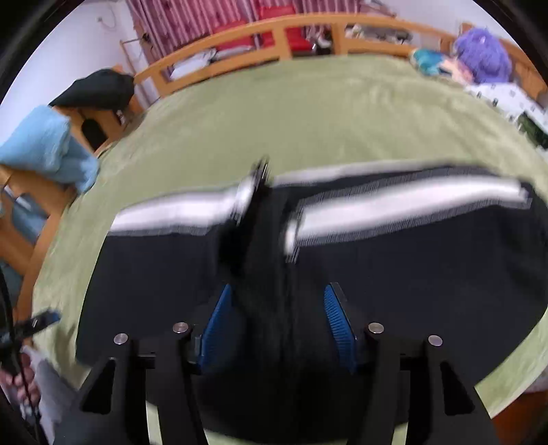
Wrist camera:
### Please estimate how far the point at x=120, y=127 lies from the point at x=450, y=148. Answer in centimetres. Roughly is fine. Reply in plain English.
The segment joining the point at x=120, y=127 and the point at x=450, y=148 has a length of 132 cm.

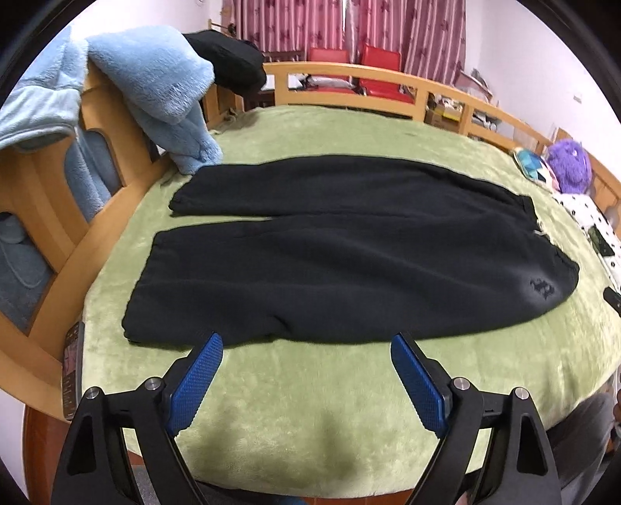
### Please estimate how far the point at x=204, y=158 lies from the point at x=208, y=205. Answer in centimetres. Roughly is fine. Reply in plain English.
The segment joining the point at x=204, y=158 and the point at x=208, y=205 has a length of 21 cm.

